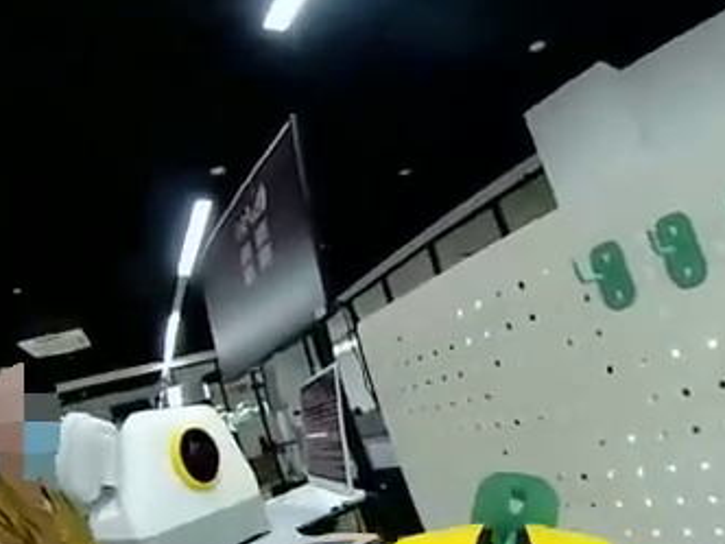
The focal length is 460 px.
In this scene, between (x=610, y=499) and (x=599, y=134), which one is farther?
(x=599, y=134)

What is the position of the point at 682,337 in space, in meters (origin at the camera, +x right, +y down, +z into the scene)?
(0.185, 0.037, 0.222)

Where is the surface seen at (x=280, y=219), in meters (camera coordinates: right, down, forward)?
(-0.148, -0.093, 0.813)

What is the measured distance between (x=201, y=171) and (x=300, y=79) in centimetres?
94.0

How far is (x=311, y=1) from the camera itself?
78.72 inches

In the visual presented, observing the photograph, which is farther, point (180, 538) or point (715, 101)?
point (715, 101)

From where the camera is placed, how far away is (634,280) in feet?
0.814

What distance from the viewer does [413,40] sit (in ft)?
7.764

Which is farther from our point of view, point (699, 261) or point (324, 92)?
point (324, 92)

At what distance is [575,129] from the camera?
103.72 inches

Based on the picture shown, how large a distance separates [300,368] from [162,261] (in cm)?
161.1

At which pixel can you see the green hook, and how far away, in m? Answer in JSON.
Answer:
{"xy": [516, 512], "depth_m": 0.109}

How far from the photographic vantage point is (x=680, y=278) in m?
0.221

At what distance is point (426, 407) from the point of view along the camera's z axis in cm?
45.4

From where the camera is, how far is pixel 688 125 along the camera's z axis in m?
2.139

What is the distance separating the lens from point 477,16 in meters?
2.212

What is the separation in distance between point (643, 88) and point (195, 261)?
3834mm

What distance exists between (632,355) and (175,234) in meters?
3.768
